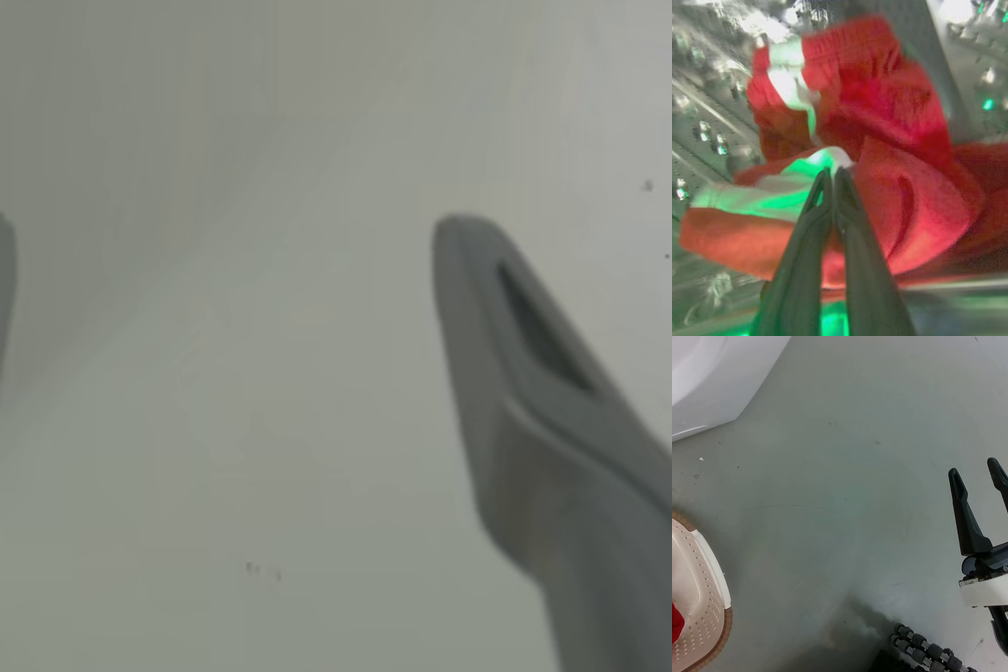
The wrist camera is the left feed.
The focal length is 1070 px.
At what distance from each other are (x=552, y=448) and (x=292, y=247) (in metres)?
0.526

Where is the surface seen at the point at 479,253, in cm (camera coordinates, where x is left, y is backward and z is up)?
(-1.3, -10.6, 0.8)

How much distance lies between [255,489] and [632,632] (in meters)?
0.463

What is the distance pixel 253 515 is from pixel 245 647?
61 millimetres

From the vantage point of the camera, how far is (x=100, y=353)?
0.564m

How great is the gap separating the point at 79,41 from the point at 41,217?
0.147 metres

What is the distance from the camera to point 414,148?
25.86 inches

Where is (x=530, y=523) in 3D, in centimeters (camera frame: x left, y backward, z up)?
(-1.5, -9.3, -1.5)

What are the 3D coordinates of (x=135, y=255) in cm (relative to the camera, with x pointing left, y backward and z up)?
(11.4, -59.7, 4.6)

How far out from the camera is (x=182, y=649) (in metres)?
0.492

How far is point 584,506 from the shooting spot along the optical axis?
0.086m

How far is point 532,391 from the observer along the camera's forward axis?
9.4cm

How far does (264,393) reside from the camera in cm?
56.1

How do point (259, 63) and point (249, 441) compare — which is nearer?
point (249, 441)

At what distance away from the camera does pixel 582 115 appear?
26.86 inches

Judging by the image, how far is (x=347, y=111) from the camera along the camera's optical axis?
0.668 metres

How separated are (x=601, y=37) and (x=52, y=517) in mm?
471

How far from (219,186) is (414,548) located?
0.776ft

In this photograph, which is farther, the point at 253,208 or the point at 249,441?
the point at 253,208

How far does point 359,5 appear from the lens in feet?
2.357
